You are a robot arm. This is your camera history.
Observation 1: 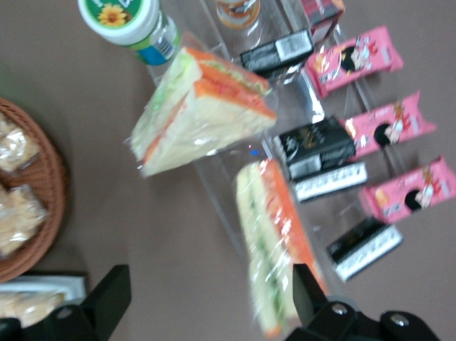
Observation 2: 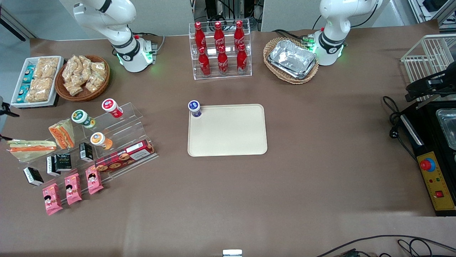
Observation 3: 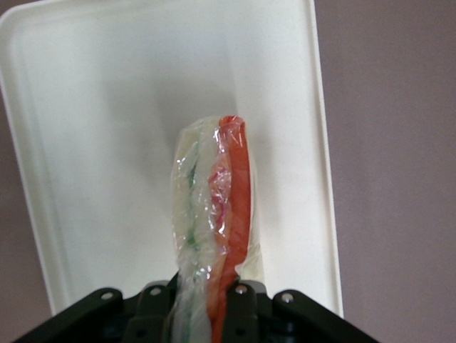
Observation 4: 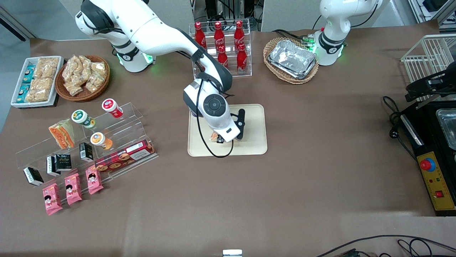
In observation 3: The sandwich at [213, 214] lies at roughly 12.6 centimeters from the camera.
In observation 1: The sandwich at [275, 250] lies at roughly 21.3 centimeters from the camera.
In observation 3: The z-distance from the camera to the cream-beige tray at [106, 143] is 24.2 centimeters.
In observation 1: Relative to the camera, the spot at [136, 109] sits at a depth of 44.0 centimeters.
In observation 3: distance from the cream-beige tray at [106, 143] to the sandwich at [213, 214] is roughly 16.1 centimeters
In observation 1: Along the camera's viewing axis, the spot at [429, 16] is 39.3 centimeters out.
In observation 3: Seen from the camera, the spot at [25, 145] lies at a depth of 25.1 centimeters.
